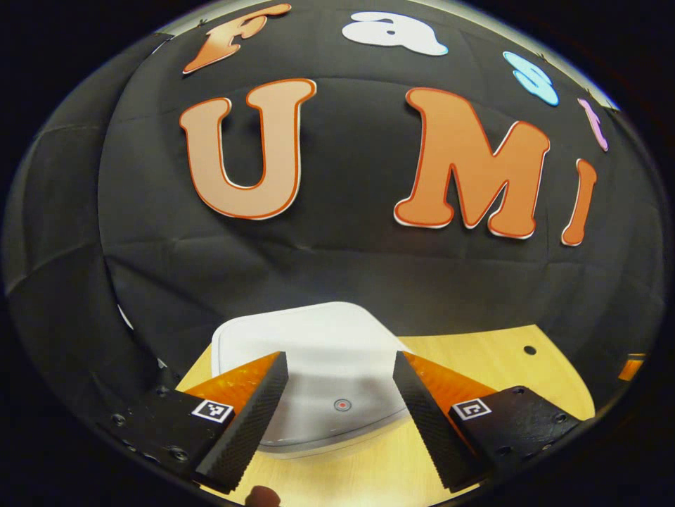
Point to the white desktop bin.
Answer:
[308, 338]

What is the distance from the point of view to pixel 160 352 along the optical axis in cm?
57.9

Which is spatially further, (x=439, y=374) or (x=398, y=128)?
(x=398, y=128)

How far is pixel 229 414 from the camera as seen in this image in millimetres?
61

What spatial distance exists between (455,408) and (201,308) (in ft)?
2.209

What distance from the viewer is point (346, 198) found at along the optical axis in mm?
401

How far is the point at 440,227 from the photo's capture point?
41.4cm

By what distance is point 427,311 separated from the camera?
0.523 meters

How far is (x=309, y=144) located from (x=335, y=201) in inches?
5.13

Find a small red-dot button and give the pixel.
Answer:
[342, 405]

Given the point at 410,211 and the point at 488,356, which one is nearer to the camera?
the point at 410,211

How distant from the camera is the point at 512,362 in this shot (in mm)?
434

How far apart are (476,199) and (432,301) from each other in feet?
0.955

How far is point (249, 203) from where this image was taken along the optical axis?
1.335 ft

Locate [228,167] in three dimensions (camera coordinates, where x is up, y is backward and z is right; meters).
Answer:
(0.199, -0.387, -0.220)

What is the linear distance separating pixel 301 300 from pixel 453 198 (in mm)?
428

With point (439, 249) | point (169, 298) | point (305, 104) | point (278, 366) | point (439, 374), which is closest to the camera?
point (439, 374)

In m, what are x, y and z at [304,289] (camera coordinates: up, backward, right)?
(-0.096, -0.515, -0.076)

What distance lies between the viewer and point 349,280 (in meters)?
0.487
